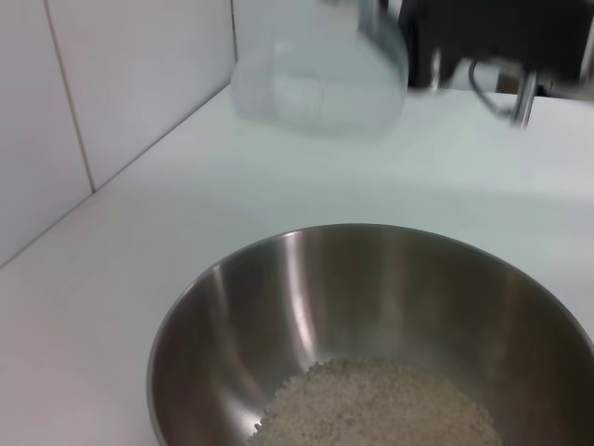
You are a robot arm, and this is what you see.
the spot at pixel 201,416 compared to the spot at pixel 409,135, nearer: the spot at pixel 201,416
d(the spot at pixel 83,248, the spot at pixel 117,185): 0.118m
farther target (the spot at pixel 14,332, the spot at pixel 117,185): the spot at pixel 117,185
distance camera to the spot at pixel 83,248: 0.526m
